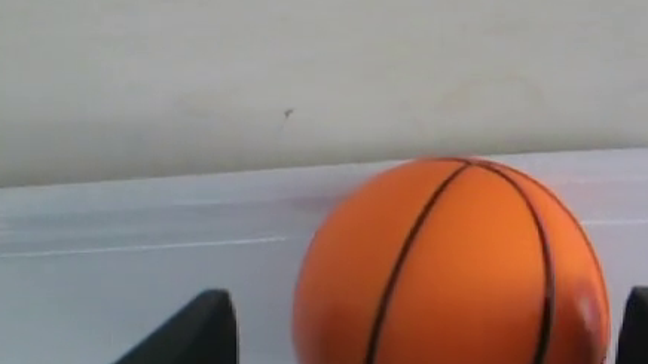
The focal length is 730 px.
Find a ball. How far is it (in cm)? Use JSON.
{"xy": [452, 320], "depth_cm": 11.2}
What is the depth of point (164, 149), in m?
0.18
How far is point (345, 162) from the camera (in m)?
0.17
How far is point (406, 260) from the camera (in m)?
0.12
